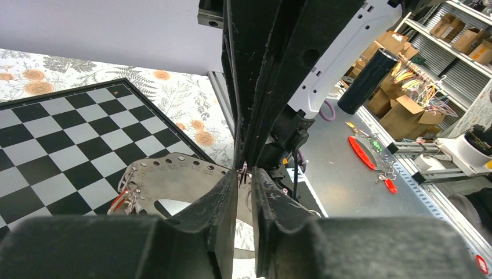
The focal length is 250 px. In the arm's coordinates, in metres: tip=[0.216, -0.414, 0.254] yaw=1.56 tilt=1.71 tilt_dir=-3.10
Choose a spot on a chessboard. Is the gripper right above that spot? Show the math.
Chessboard: pixel (77, 132)
Where the gripper would land: (243, 173)
Gap right in the image: about -0.202 m
Gap up in the image: about 0.195 m
Image right, in the arm's axes = (cos(yaw), sin(yaw)) = (cos(1.56), sin(1.56)) = (0.011, 1.000)
Image up, in the arm's axes = (-sin(yaw), cos(yaw)) = (-1.000, 0.011)
Move = gap right * image right + gap up * image up = -0.202 * (0.011, 1.000) + 0.195 * (-1.000, 0.011) = (-0.197, -0.200) m
Goal = tip + move = (0.216, -0.414) + (-0.197, -0.200) = (0.019, -0.614) m
Length of the move = sqrt((-0.197)^2 + (-0.200)^2) = 0.281 m
Lined up (within 0.02 m)? 0.281 >= 0.02, so no
